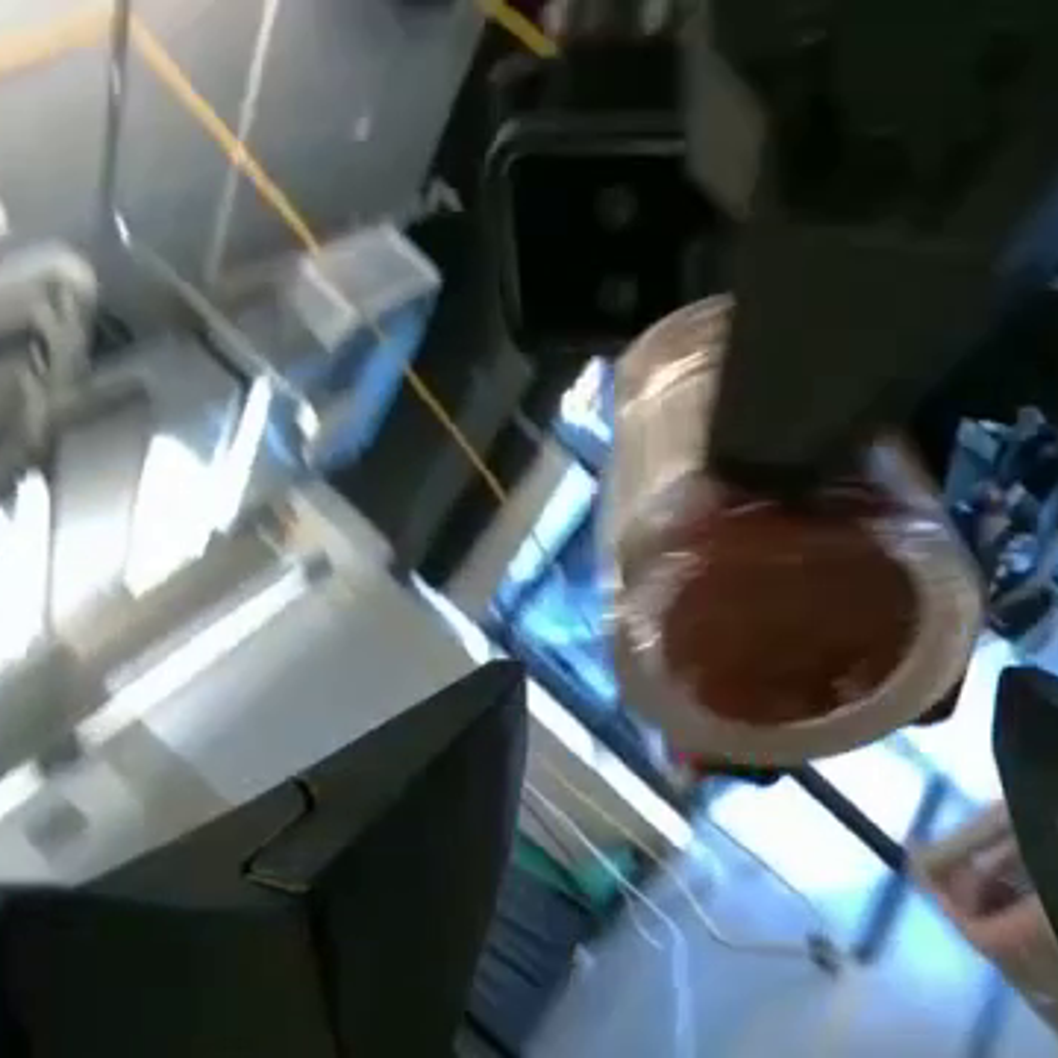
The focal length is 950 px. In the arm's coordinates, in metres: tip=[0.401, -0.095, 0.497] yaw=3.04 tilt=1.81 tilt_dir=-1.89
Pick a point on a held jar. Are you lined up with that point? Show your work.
Held jar: pixel (786, 601)
Where the gripper would land if lowered straight down: (758, 704)
Gap right in the image ~ 0.011 m
Gap up in the image ~ -0.009 m (measured in the arm's xy plane; from this camera angle, the point appears above the landing spot)
Image right, in the arm's axes = (cos(yaw), sin(yaw)) = (cos(3.04), sin(3.04)) = (-0.995, 0.101)
Image up, in the arm's axes = (-sin(yaw), cos(yaw)) = (-0.101, -0.995)
Move = gap right * image right + gap up * image up = 0.011 * (-0.995, 0.101) + (-0.009) * (-0.101, -0.995) = (-0.010, 0.010) m
New position = tip + move = (0.401, -0.095) + (-0.010, 0.010) = (0.391, -0.085) m
Length of the move = sqrt((-0.010)**2 + 0.010**2) = 0.014 m
Lined up (within 0.02 m)? 0.014 < 0.02, so yes
